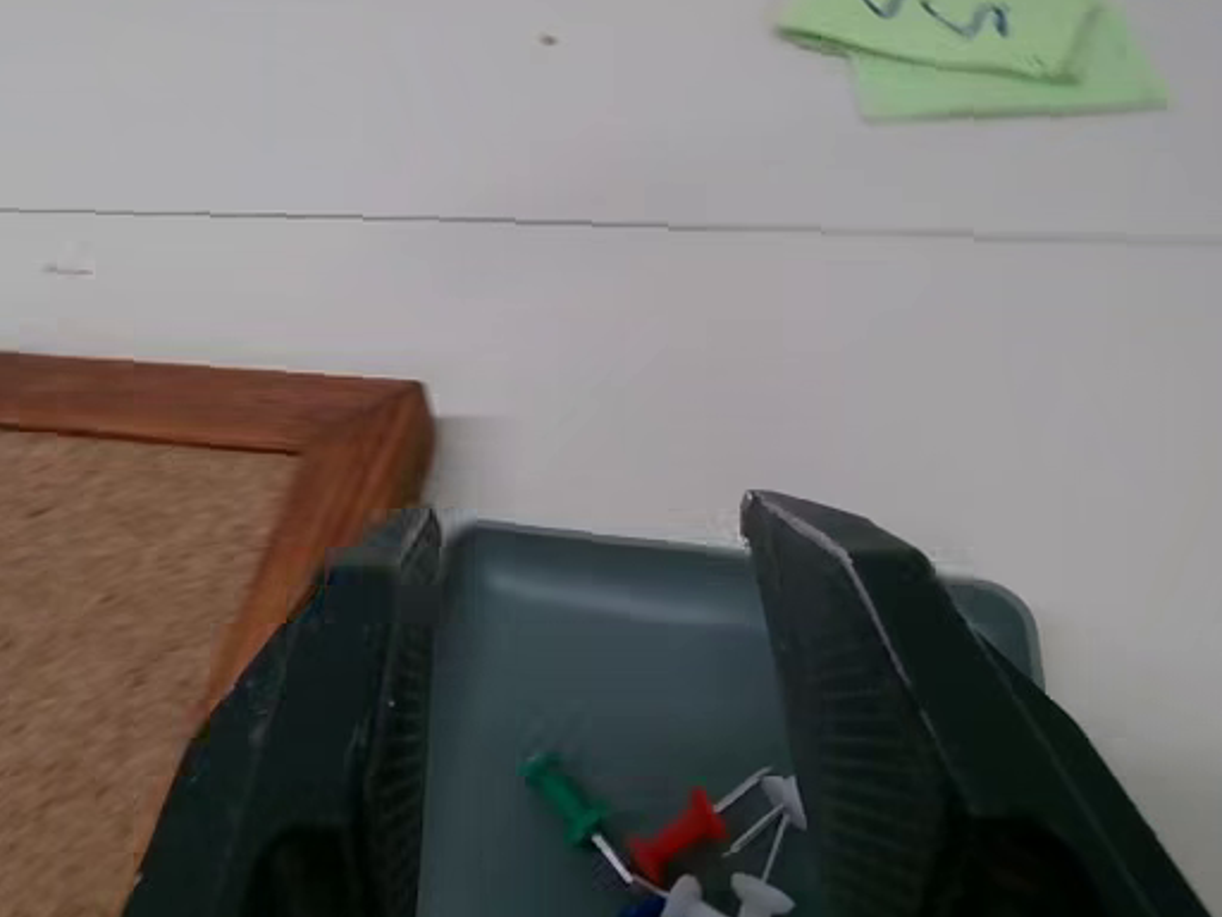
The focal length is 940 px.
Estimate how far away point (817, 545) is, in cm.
8.3
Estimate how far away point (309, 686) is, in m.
0.067
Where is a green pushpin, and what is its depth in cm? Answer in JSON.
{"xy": [545, 772], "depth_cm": 14.6}
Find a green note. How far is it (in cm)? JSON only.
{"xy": [963, 15], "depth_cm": 27.3}
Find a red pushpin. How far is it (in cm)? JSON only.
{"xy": [702, 825], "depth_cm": 13.9}
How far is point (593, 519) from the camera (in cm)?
17.5
